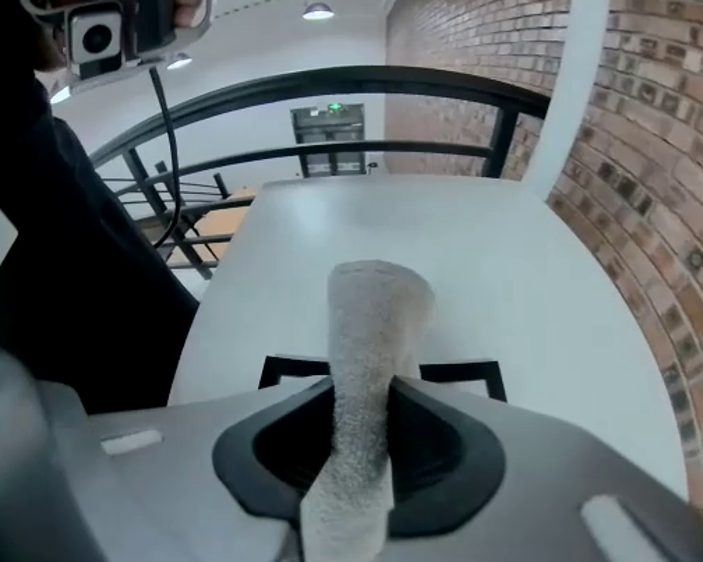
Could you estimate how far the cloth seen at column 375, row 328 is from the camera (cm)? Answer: 10.7 cm
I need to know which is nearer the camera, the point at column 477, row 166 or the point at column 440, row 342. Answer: the point at column 440, row 342
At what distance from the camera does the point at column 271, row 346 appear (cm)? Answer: 18.6 cm
